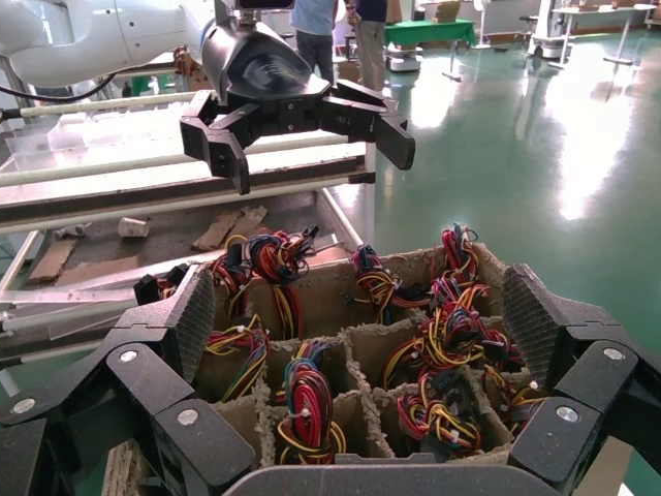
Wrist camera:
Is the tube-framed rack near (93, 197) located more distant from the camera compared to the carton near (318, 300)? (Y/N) Y
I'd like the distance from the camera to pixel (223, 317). 19.4 in
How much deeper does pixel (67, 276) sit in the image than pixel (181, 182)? 14.0 in
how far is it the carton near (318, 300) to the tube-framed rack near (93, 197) 31.7 in
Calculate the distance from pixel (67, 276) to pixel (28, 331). 10.1 in
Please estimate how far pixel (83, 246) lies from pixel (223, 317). 54.4 in
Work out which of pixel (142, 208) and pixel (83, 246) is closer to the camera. pixel (142, 208)
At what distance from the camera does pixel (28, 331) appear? 49.6 in
